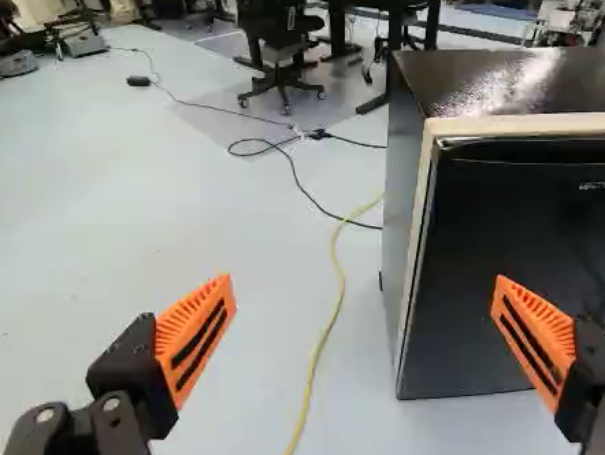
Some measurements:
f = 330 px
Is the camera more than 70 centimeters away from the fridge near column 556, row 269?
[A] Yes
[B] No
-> B
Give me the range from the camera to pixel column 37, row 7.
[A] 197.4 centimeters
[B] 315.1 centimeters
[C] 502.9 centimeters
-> C
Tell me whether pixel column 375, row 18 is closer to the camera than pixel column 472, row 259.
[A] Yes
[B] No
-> B
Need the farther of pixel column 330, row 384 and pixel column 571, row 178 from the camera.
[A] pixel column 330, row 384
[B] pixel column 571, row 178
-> A
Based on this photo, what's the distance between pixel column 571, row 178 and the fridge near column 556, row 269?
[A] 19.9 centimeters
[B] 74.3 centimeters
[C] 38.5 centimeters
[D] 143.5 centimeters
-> A
